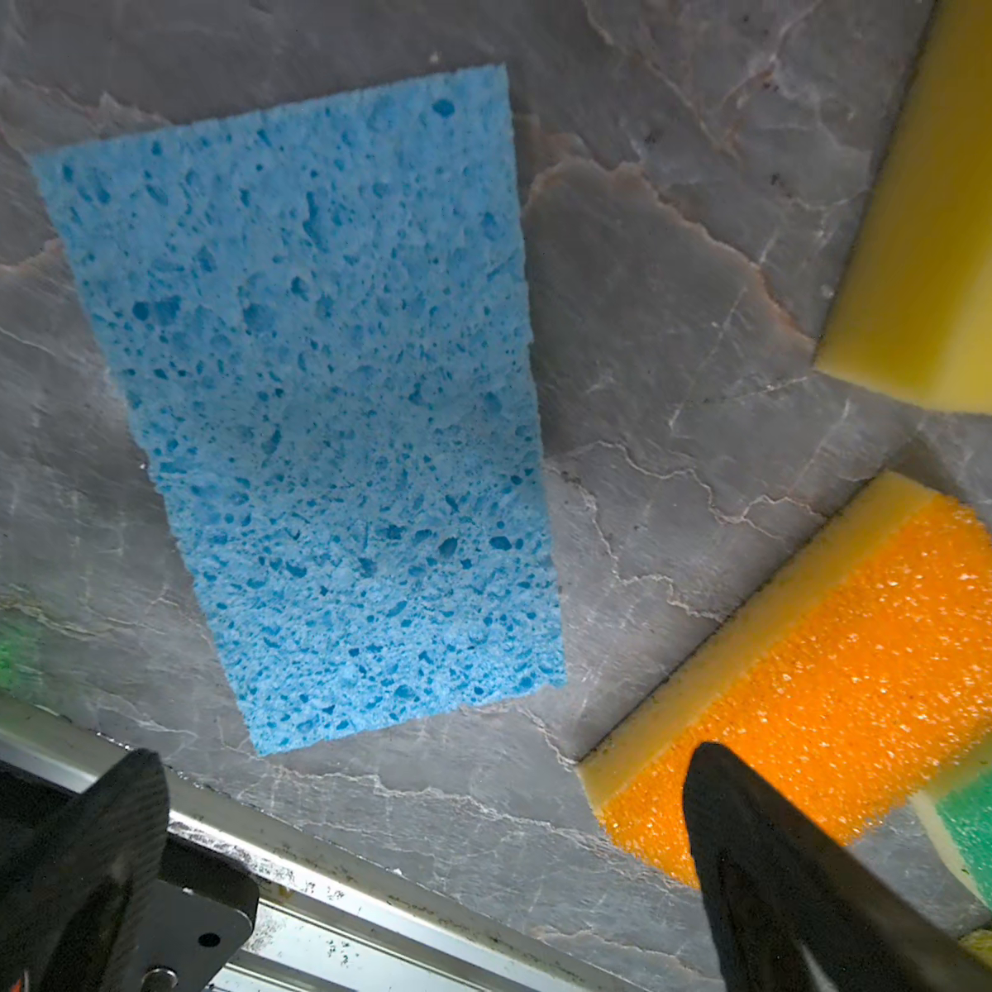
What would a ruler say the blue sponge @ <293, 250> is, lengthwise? 4.7in.
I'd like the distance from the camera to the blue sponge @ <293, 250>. 3.7in.
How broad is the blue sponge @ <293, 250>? 2.9in.
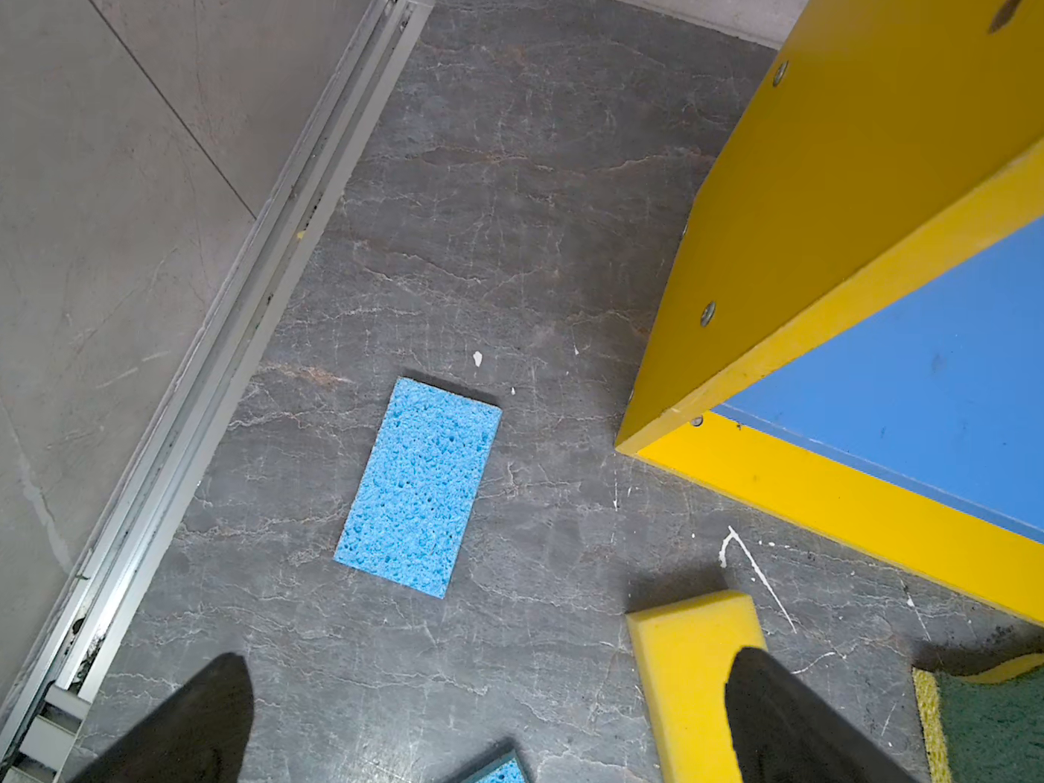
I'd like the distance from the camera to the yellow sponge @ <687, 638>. 11.4in.
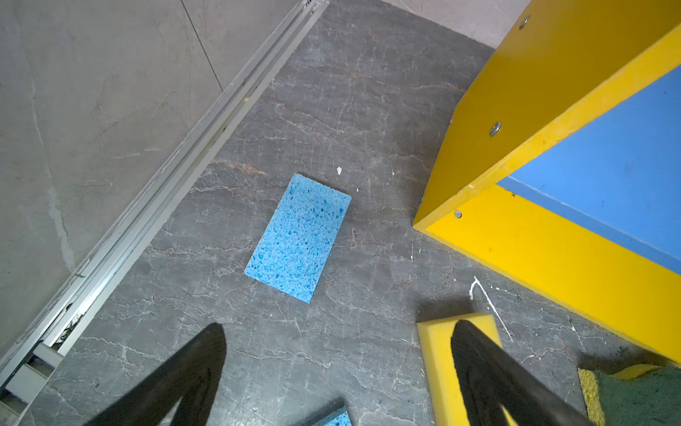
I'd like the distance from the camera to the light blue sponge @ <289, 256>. 10.1in.
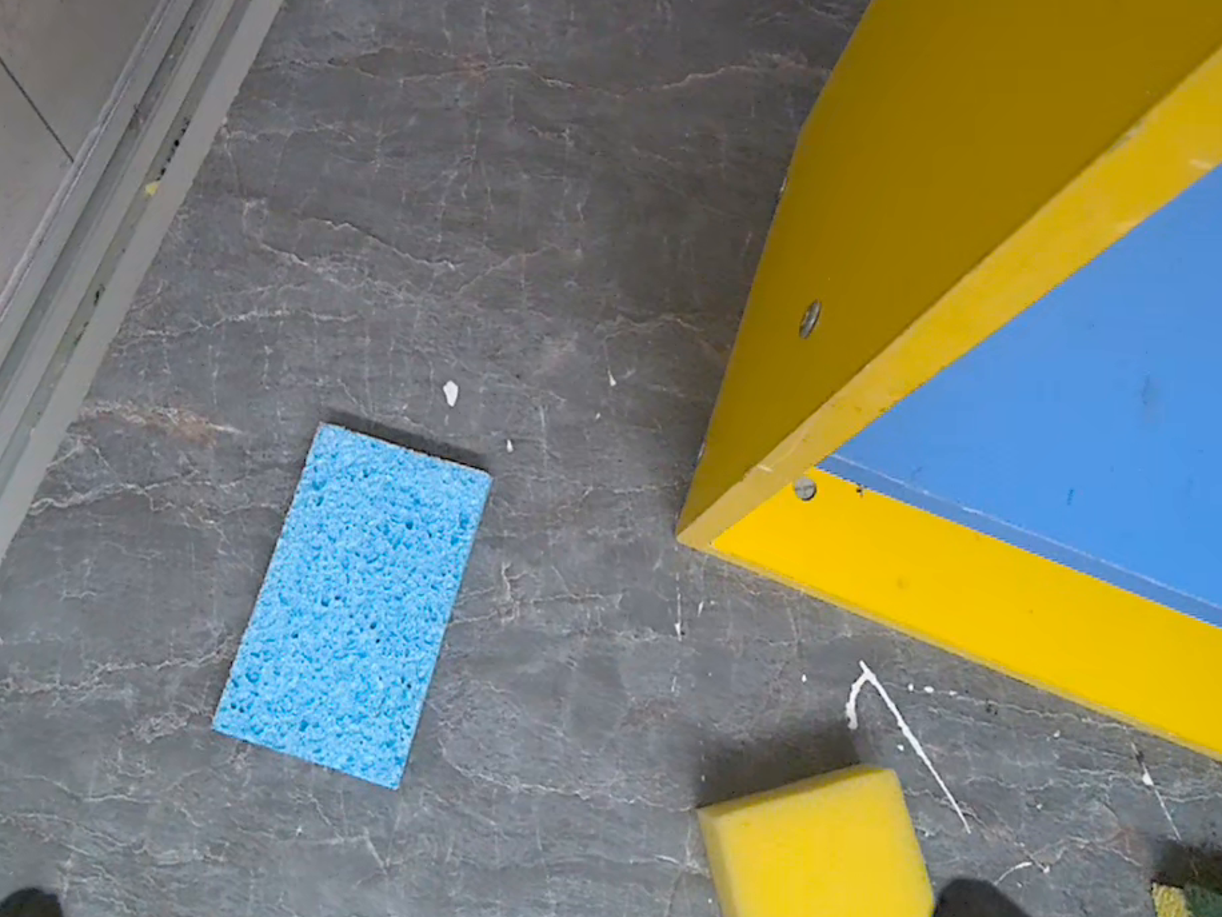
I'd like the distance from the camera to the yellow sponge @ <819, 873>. 12.5in.
